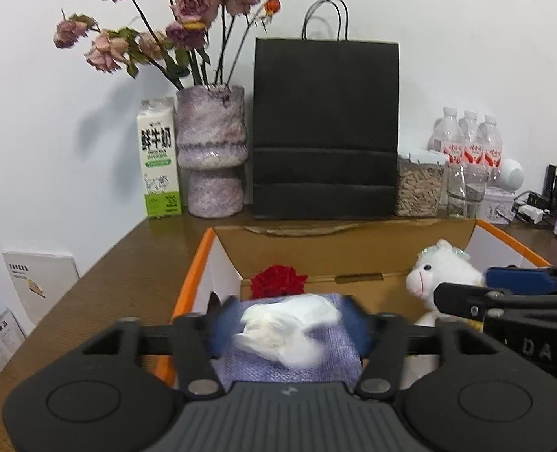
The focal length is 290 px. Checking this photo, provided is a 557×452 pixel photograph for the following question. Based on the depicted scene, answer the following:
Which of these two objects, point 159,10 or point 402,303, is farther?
point 159,10

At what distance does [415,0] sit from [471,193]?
1.476 ft

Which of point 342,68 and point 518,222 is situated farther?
point 518,222

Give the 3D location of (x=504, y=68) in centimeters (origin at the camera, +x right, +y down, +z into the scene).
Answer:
(55.9, -39.9, 49.2)

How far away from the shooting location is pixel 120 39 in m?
0.345

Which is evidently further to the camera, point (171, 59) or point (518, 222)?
point (518, 222)

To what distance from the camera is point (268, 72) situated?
453 millimetres

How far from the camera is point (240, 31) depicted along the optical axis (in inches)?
20.02

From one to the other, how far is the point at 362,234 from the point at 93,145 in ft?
2.171

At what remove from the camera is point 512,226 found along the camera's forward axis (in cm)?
47.8

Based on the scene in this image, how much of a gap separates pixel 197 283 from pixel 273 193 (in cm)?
32.8

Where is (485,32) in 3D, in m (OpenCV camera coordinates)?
(0.500, -0.479, 0.462)

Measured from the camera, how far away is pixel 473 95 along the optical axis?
20.87 inches

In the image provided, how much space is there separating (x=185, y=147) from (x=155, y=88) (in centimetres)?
21.1

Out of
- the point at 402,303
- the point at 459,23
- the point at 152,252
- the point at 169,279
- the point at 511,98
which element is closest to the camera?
the point at 402,303

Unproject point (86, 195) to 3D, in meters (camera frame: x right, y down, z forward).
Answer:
(-0.508, -0.082, 0.656)

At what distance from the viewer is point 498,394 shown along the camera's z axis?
1.72 inches

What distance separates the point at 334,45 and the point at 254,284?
41.4 centimetres

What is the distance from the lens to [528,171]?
1.909 ft

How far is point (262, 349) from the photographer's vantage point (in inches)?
6.52

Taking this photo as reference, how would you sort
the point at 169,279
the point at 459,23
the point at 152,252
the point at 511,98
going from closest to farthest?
the point at 169,279 → the point at 152,252 → the point at 459,23 → the point at 511,98

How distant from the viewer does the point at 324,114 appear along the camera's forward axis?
1.550ft
